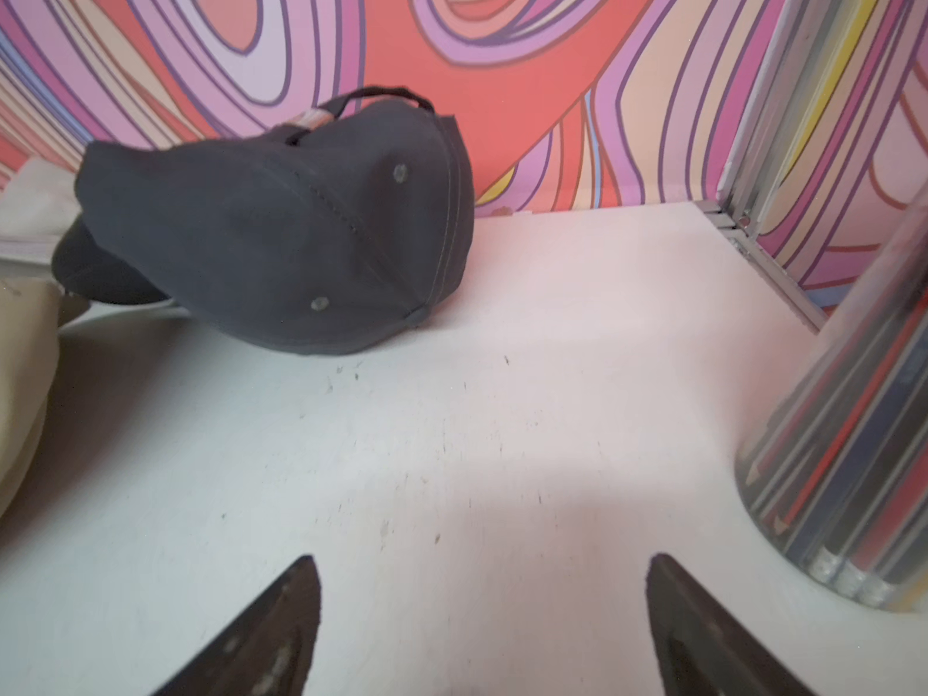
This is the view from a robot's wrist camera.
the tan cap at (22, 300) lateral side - left
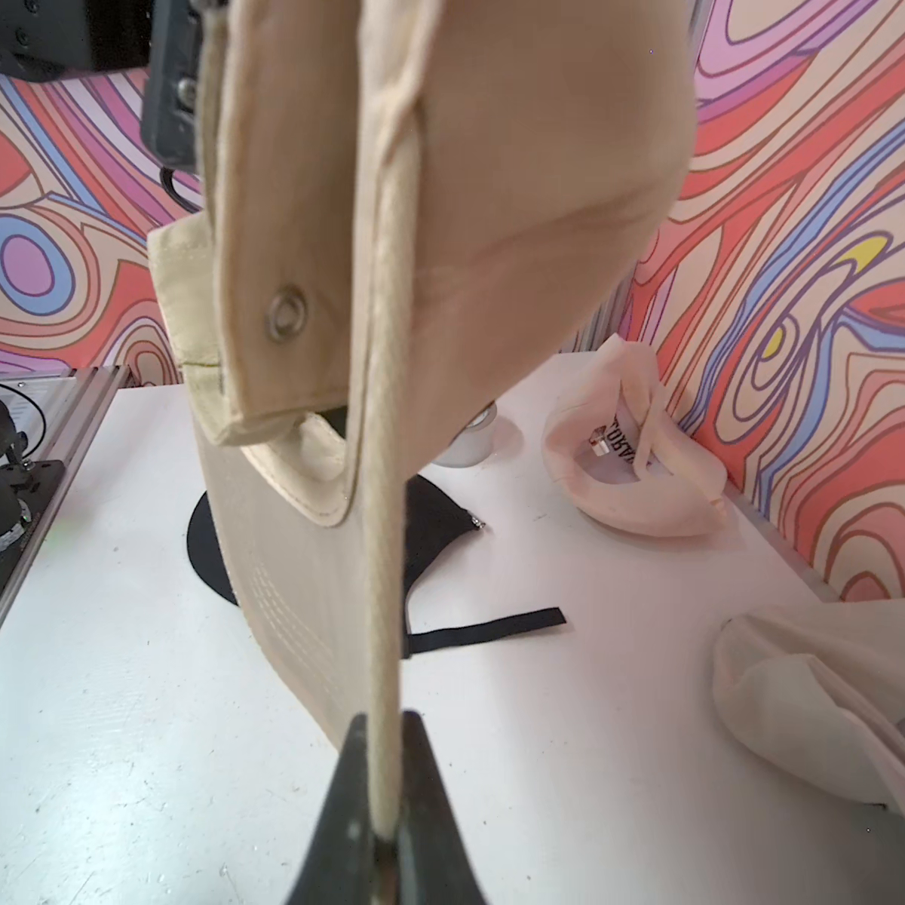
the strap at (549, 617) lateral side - right
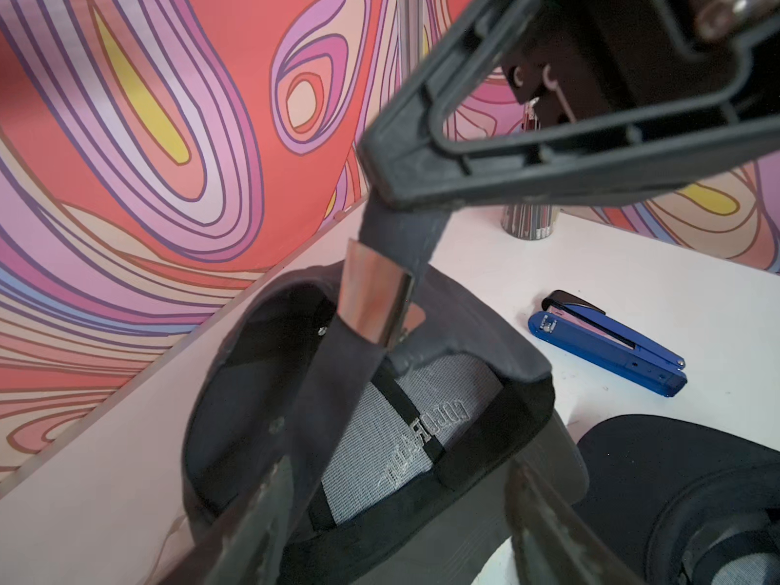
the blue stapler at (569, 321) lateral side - right
